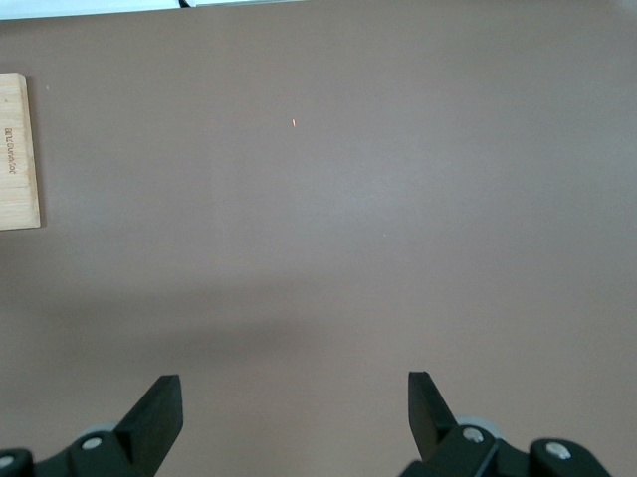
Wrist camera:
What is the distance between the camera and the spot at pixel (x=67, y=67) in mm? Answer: 602
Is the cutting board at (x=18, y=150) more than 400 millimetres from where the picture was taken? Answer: yes
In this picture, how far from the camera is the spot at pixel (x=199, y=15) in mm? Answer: 603
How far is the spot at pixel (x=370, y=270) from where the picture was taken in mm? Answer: 618
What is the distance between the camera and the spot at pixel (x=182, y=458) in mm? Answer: 621
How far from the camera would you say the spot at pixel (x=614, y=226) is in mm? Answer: 622
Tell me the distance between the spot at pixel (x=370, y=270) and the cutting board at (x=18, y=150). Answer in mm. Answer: 579
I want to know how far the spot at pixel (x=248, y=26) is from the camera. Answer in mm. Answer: 604
